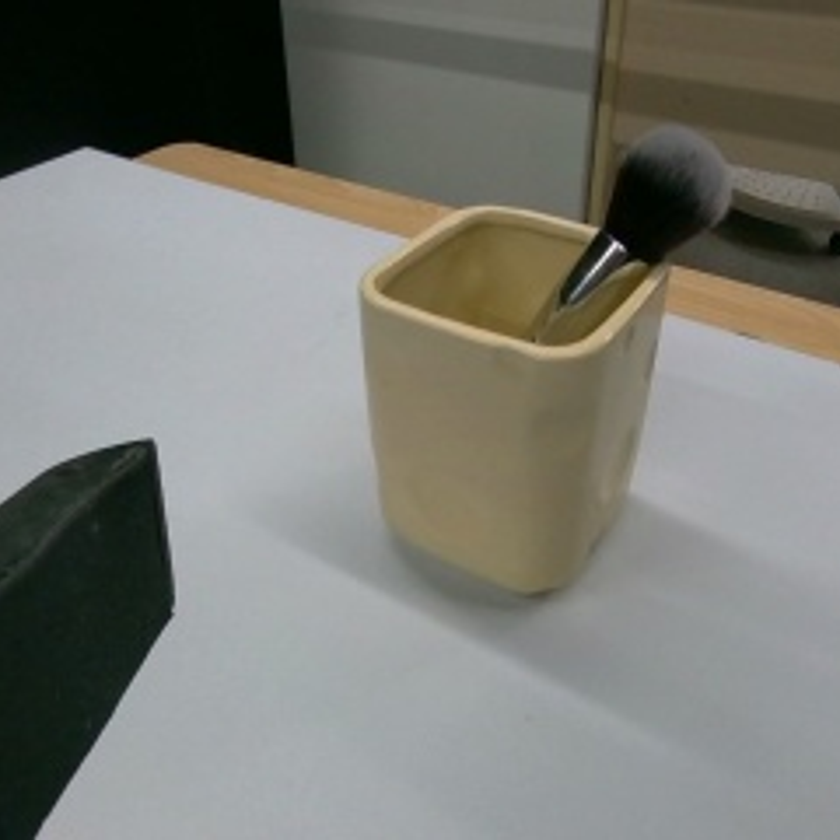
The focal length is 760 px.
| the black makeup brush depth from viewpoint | 8.7 in |
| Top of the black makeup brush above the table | 5.8 in |
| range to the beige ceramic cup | 9.0 in |
